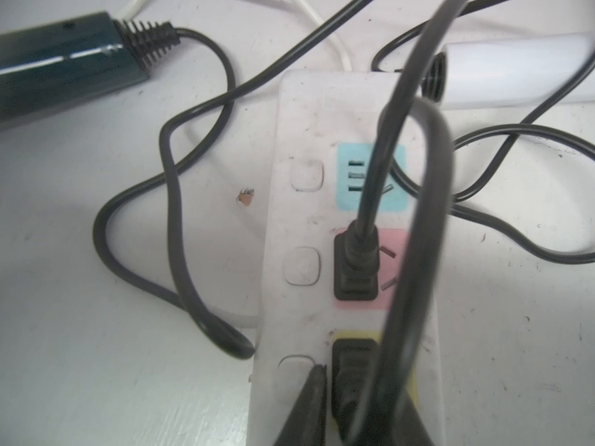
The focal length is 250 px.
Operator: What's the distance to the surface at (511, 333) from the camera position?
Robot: 11.6 centimetres.
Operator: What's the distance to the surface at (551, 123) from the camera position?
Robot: 14.2 centimetres.
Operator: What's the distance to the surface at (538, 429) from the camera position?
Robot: 10.2 centimetres.
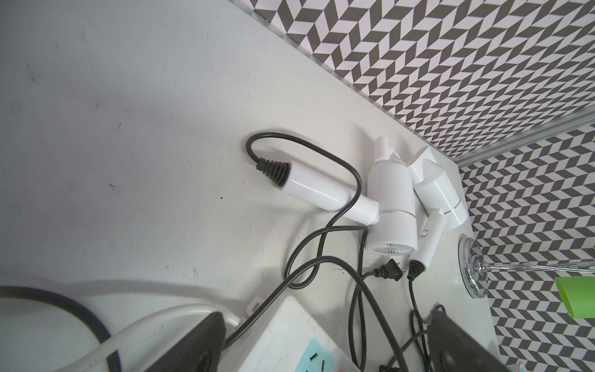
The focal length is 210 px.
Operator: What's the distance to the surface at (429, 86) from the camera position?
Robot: 42.6 centimetres.
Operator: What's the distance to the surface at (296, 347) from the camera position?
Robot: 17.2 centimetres.
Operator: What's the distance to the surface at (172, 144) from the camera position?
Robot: 17.4 centimetres.
